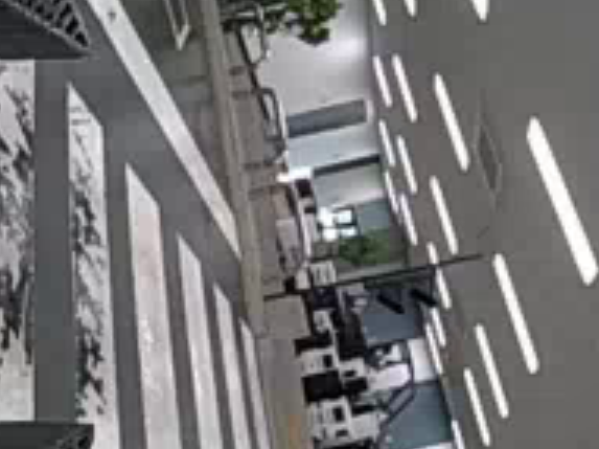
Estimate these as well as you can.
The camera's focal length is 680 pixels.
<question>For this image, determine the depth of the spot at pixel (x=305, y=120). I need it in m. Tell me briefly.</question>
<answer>Around 8.87 meters.</answer>
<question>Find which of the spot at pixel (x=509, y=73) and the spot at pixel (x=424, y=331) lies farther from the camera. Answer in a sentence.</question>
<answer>I'd go with the spot at pixel (x=424, y=331).</answer>
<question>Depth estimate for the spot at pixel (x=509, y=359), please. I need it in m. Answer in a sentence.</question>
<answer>It's about 7.22 meters away.</answer>
